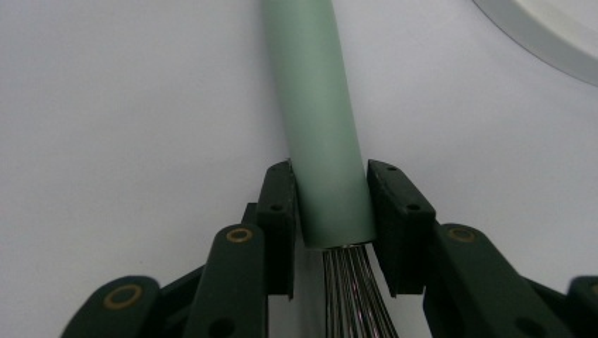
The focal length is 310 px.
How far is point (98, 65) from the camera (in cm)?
11.3
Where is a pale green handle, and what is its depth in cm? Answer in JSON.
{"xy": [306, 57], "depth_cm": 8.3}
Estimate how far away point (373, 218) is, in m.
0.08
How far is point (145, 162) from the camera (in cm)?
10.9
